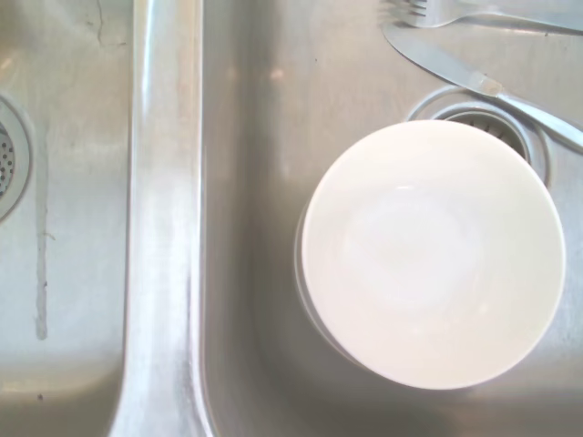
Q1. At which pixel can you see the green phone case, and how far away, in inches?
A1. I can't spot any green phone case.

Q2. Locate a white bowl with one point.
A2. x=428, y=256

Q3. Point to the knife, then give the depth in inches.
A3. x=474, y=76, 17.0in

